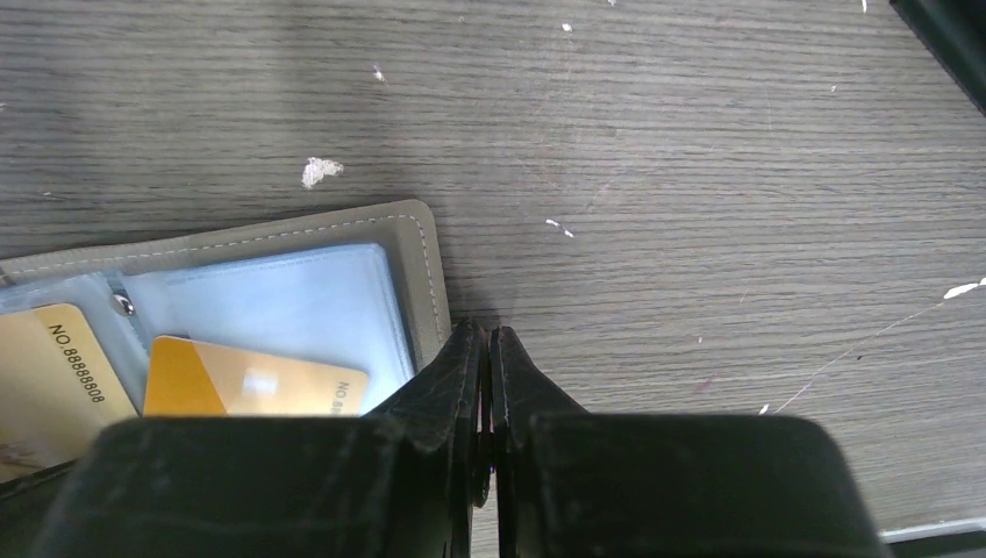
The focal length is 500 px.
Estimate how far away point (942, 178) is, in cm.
16.0
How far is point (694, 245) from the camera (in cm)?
15.4
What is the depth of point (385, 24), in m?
0.110
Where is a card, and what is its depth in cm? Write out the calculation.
Pixel: (211, 378)
Opposite edges: (149, 376), (366, 376)
Size in the image = 366 - 149 = 217 px
True size ~ 5.5 cm
Distance = focal length * true size / size in the image = 500 * 5.5 / 217 = 12.7 cm
